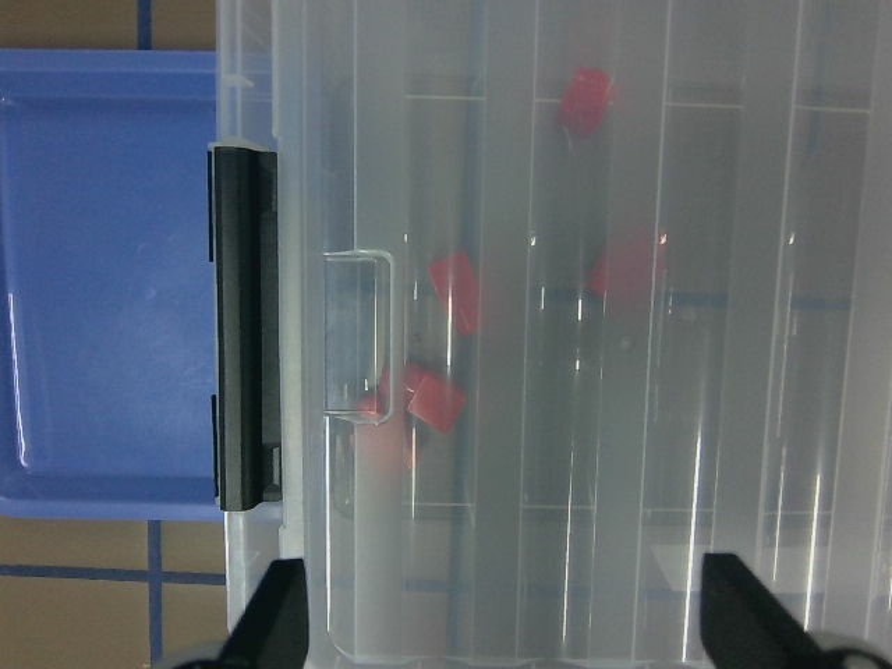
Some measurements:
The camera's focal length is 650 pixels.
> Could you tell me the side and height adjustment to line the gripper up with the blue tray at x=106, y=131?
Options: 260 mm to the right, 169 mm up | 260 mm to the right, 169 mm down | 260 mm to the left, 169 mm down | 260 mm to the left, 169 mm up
260 mm to the left, 169 mm up
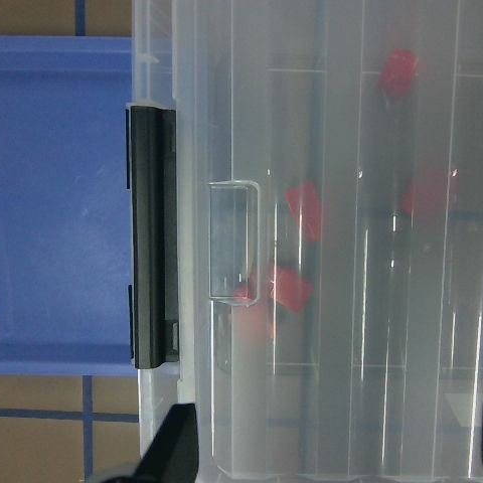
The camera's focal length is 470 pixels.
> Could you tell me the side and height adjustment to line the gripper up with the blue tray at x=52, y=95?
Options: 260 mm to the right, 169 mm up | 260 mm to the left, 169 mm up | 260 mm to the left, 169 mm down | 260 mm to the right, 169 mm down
260 mm to the left, 169 mm up
